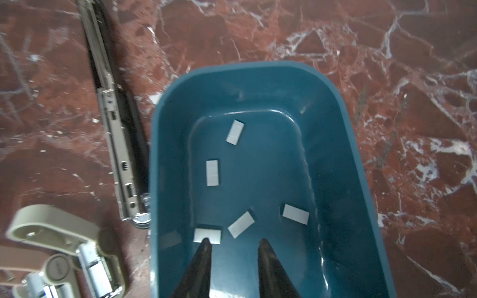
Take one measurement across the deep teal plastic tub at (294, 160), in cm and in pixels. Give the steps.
Physical size ~ 16.6 cm
Edge pixels: (149, 181), (365, 179)
Size in the image = sqrt((365 - 149)**2 + (181 - 179)**2) = 216 px
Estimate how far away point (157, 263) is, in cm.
11.5
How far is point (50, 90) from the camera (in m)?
0.214
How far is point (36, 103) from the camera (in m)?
0.209
